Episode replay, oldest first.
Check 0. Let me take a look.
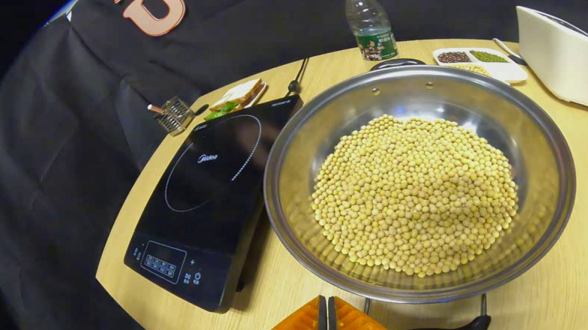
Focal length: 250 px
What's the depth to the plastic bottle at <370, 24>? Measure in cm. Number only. 27.5
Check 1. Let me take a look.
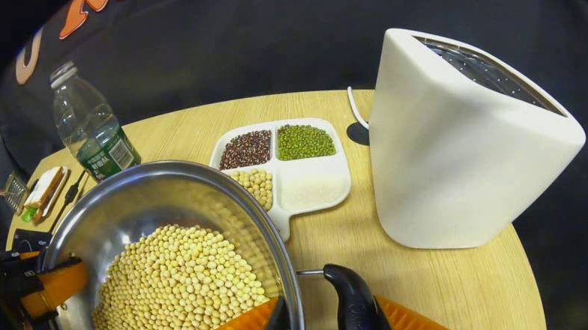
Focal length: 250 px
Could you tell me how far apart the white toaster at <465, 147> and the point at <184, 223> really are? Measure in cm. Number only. 23.1
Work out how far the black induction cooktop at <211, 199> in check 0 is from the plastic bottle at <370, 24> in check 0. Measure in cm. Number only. 33.8
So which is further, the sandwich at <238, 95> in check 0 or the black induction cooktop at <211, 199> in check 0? sandwich
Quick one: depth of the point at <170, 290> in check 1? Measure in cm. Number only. 15.9
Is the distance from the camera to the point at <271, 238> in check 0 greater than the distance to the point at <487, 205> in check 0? yes
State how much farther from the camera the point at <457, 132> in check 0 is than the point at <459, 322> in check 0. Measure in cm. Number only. 9.7
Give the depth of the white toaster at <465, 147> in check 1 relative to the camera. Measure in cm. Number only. 9.5
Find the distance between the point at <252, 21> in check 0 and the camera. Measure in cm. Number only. 59.0
